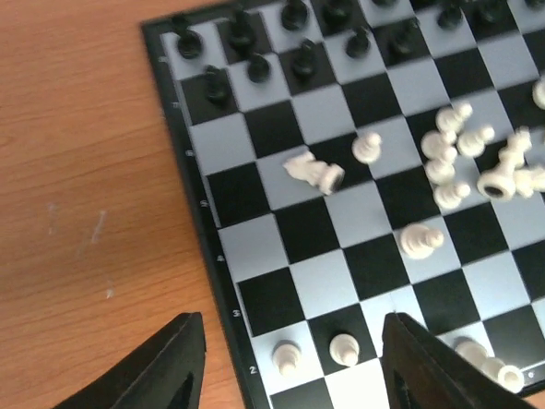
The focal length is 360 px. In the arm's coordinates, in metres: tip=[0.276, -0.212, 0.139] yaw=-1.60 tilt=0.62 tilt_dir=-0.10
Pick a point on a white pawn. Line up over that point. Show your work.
White pawn: at (419, 239)
Spot straight below the gripper: (284, 302)
Error right in the image ≈ 0.071 m
Error up in the image ≈ 0.034 m
Image right, in the arm's axes = (cos(yaw), sin(yaw)) = (cos(-1.60), sin(-1.60)) = (-0.029, -1.000)
Image up, in the arm's axes = (-sin(yaw), cos(yaw)) = (1.000, -0.029)
Move = error right · image right + error up · image up = 0.071 · (-0.029, -1.000) + 0.034 · (1.000, -0.029) = (0.032, -0.072) m
New position = tip + move = (0.276, -0.212) + (0.032, -0.072) = (0.308, -0.284) m
Distance to move = √(0.032² + (-0.072)²) = 0.079 m
Lined up already (within 0.02 m)? 0.079 ≥ 0.02, so no
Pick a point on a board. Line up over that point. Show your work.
Board: at (308, 267)
Spot straight below the gripper: (284, 302)
Error right in the image ≈ 0.013 m
Error up in the image ≈ 0.019 m
Image right, in the arm's axes = (cos(yaw), sin(yaw)) = (cos(-1.60), sin(-1.60)) = (-0.029, -1.000)
Image up, in the arm's axes = (-sin(yaw), cos(yaw)) = (1.000, -0.029)
Move = error right · image right + error up · image up = 0.013 · (-0.029, -1.000) + 0.019 · (1.000, -0.029) = (0.019, -0.014) m
New position = tip + move = (0.276, -0.212) + (0.019, -0.014) = (0.295, -0.226) m
Distance to move = √(0.019² + (-0.014)²) = 0.024 m
Lined up already (within 0.02 m)? 0.024 ≥ 0.02, so no
